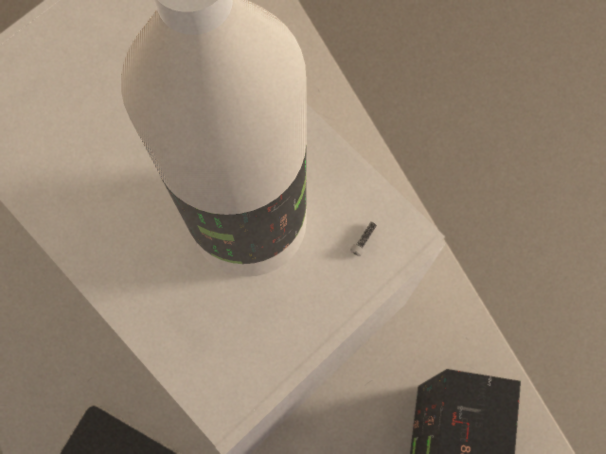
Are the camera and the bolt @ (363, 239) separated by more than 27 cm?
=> Yep.
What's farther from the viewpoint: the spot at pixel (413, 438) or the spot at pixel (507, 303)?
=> The spot at pixel (507, 303).
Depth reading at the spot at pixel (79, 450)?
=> Approximately 76.1 cm.
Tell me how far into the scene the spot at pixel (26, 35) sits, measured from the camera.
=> Approximately 62.7 cm.
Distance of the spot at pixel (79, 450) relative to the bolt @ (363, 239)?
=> Approximately 39.8 cm.
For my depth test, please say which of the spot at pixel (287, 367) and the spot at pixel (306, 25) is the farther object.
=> The spot at pixel (306, 25).
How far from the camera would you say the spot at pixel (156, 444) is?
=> Approximately 76.2 cm.
